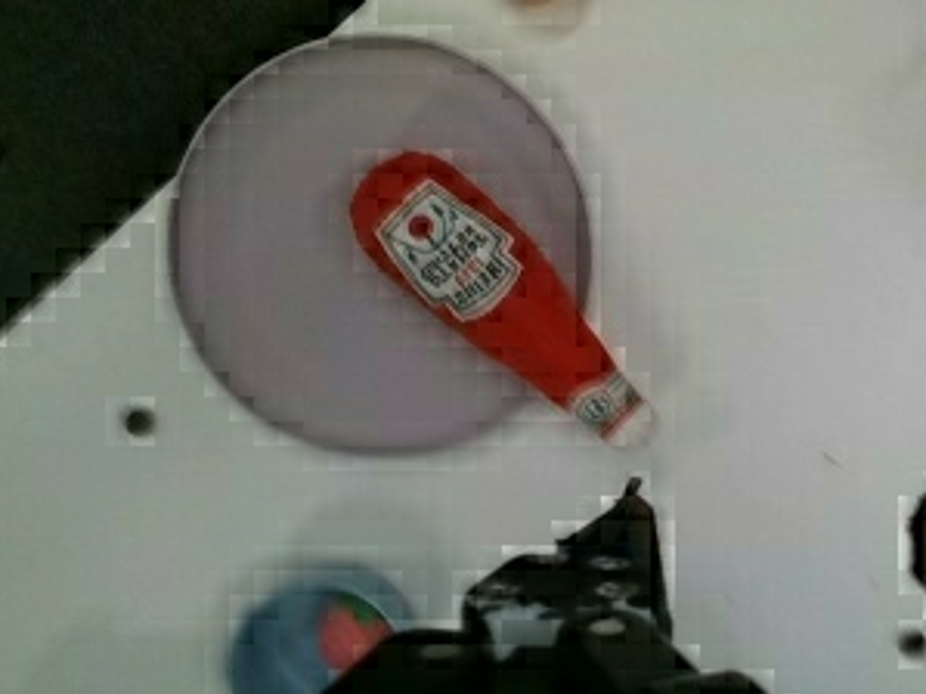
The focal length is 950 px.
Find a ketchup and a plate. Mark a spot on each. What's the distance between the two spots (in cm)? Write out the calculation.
Ketchup: at (490, 292), depth ≈ 51.8 cm
Plate: at (289, 311), depth ≈ 54.7 cm
Offset in the image plane ≈ 11.9 cm
Depth offset = 54.7 - 51.8 = 2.9 cm
Total distance = √(offset in the image plane² + depth offset²) = √(11.9² + 2.9²) = 12.2 cm
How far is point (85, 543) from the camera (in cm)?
55.7
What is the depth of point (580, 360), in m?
0.527
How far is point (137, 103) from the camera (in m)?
1.273
